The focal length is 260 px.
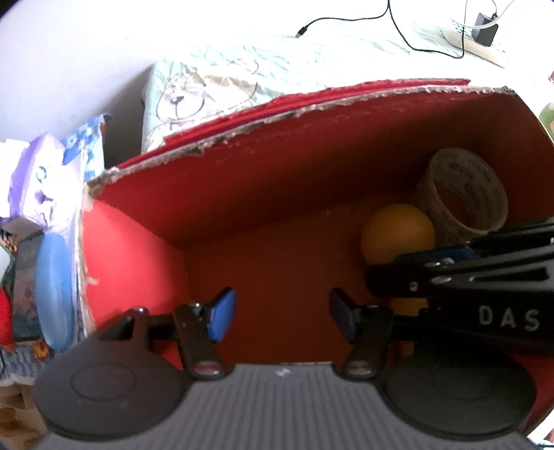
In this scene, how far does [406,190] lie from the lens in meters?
0.222

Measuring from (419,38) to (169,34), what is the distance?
463mm

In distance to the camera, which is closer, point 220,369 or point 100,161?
point 220,369

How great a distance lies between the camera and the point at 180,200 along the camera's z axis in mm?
142

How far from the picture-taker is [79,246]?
0.288 ft

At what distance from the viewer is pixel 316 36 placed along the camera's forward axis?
34.1cm

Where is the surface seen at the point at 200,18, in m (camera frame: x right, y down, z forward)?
(-0.147, -0.368, 0.316)

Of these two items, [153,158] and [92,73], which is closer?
[153,158]

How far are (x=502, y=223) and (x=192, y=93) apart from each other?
0.383 m

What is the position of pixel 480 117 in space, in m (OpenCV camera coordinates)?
(0.154, -0.088, 0.143)

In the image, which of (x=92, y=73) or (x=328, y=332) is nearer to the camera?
(x=328, y=332)

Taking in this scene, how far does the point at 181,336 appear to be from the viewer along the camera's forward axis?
0.075 m

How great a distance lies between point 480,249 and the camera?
10.9 centimetres

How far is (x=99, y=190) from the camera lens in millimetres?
103

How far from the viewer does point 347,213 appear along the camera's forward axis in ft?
0.730

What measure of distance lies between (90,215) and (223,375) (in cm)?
10.1

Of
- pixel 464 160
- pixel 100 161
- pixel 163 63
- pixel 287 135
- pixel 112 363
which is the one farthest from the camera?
pixel 163 63

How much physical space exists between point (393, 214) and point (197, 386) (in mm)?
159

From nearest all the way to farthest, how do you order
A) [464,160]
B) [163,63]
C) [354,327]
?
1. [354,327]
2. [464,160]
3. [163,63]

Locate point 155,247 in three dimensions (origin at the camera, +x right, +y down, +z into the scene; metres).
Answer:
(-0.093, 0.012, 0.168)

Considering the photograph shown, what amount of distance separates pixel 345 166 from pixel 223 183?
8.0cm

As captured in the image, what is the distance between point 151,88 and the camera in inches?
12.67

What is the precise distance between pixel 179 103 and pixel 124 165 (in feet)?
0.822
